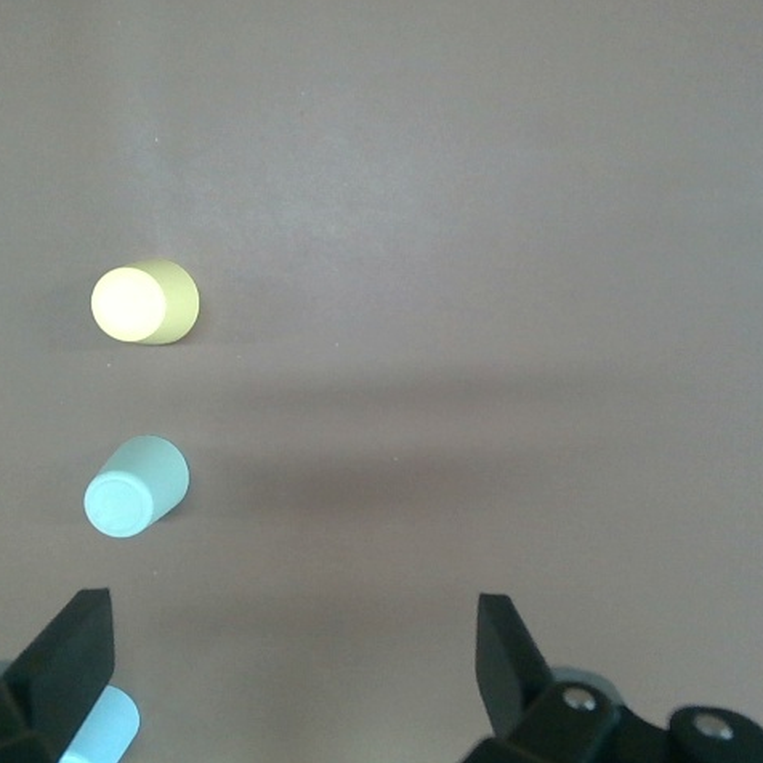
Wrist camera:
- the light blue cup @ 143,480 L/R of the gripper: Left
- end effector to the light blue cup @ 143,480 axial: 0.33 meters
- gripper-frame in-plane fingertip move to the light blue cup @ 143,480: Left 0.15 meters, then down 0.06 meters
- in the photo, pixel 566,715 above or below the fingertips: Below
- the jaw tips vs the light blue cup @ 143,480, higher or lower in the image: Lower
